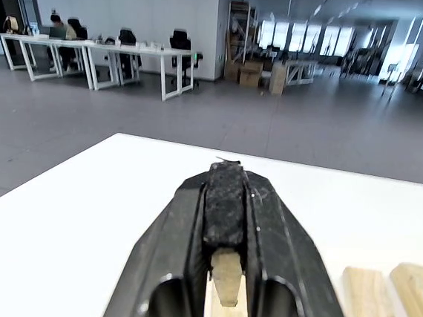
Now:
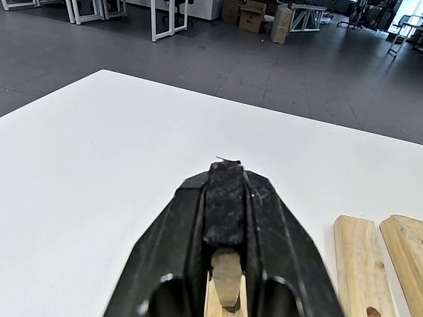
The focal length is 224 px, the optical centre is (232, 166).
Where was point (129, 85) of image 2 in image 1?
[140, 145]
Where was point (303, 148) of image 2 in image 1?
[305, 195]
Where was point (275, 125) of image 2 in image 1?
[276, 174]
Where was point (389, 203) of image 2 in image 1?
[398, 249]
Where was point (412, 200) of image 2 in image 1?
[422, 244]
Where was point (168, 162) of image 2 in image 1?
hidden
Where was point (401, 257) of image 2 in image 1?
[415, 309]
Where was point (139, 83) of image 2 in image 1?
[150, 143]
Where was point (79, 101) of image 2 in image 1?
[95, 163]
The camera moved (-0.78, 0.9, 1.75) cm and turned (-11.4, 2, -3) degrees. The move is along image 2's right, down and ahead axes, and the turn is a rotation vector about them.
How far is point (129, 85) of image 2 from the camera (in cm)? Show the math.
In image 1: (140, 145)
Lens distortion: small
Without the rotation = (140, 145) rotated by (11.4, -2, 3) degrees = (129, 92)
Shift in y = 92 - 85 = 7 px, too small to triangulate
Estimated depth: about 43.9 cm
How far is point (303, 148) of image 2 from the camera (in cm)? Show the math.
In image 1: (305, 195)
Lens distortion: small
Without the rotation = (305, 195) rotated by (11.4, -2, 3) degrees = (295, 154)
Shift in x = 295 - 303 = -8 px, too small to triangulate
Estimated depth: about 36.5 cm
